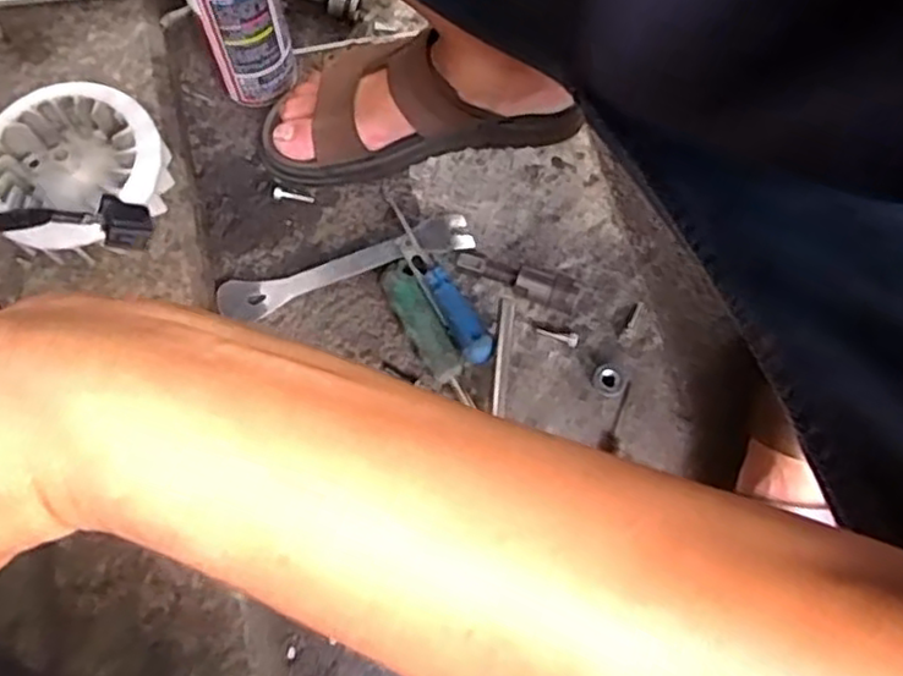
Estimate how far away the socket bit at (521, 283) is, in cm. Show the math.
Edges: (449, 257), (577, 297)
Physical size across the line of sight ≈ 10.1 cm
Size in pixels = √((577 − 449)² + (297 − 257)²) = 134 px
Focal length ≈ 800 px
Depth = focal length × physical size / size in pixels = 800 × 10.1 / 134 = 60.3 cm
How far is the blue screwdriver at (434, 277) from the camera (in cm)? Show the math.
Edges: (391, 203), (489, 361)
Physical size across the line of sight ≈ 13.9 cm
Size in pixels = √((489 − 391)² + (361 − 203)²) = 186 px
Depth = focal length × physical size / size in pixels = 800 × 13.9 / 186 = 59.8 cm
